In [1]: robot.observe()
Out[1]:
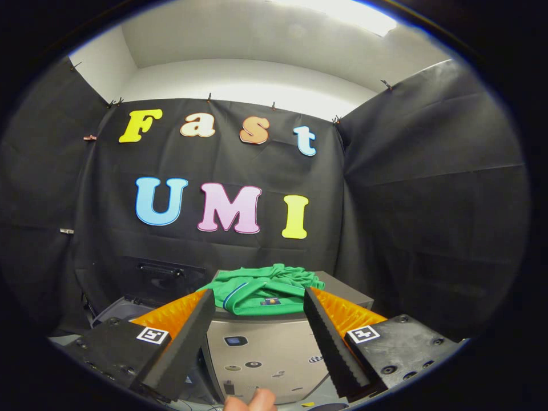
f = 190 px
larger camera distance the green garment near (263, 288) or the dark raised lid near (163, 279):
The dark raised lid
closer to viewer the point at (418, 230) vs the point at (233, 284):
The point at (233, 284)
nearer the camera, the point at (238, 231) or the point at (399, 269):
The point at (399, 269)
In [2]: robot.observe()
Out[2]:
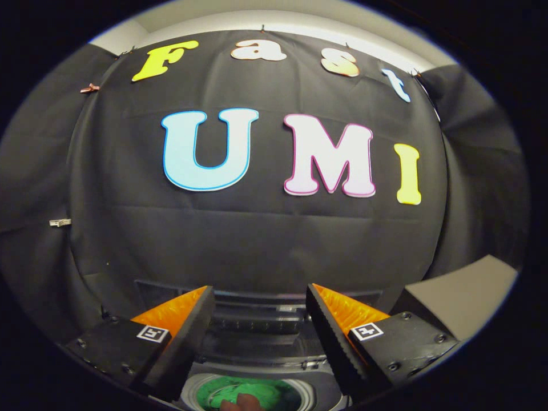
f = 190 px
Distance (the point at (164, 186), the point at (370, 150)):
740 millimetres
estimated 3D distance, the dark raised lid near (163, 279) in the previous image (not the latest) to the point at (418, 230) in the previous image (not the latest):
1059 millimetres
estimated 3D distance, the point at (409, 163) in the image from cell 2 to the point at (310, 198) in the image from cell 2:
531 millimetres
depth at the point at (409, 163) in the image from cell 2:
651 millimetres
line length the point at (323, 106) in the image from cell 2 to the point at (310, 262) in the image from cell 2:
644 millimetres
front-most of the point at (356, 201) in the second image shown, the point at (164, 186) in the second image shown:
The point at (164, 186) in the second image shown
